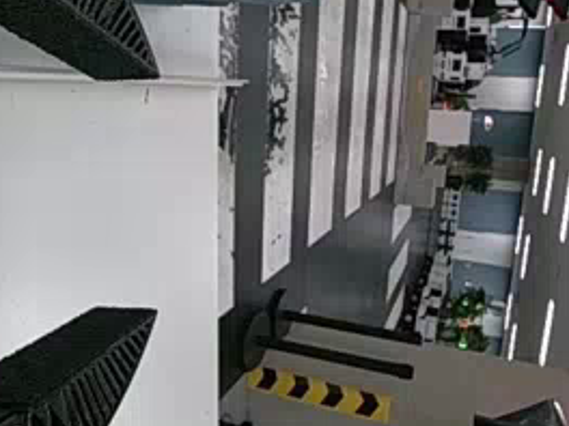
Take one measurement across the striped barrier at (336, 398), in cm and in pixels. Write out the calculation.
Physical size ≈ 78.4 cm
Opposite edges: (248, 376), (388, 411)
Size in the image = √((388 - 248)² + (411 - 376)²) = 144 px
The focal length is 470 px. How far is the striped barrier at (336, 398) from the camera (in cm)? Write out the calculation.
Distance from the camera = focal length · physical size / size in the image = 470 · 78.4 / 144 = 255.9 cm
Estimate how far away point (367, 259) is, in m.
5.430
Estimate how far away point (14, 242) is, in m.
0.358
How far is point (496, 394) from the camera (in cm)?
256.3
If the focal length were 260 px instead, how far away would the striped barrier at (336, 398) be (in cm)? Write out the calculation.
Distance from the camera = focal length · physical size / size in the image = 260 · 78.4 / 144 = 141.6 cm
